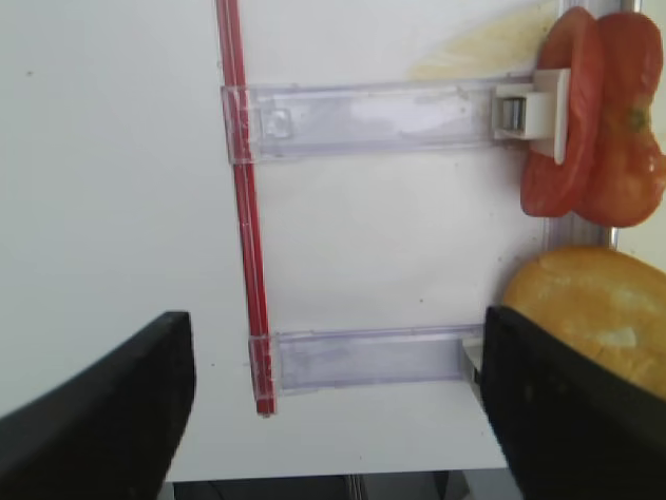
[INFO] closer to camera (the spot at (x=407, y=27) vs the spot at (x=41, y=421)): the spot at (x=41, y=421)
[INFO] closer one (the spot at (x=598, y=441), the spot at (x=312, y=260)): the spot at (x=598, y=441)
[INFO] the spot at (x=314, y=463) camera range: 32.9 centimeters
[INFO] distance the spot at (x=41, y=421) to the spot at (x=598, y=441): 7.8 centimeters
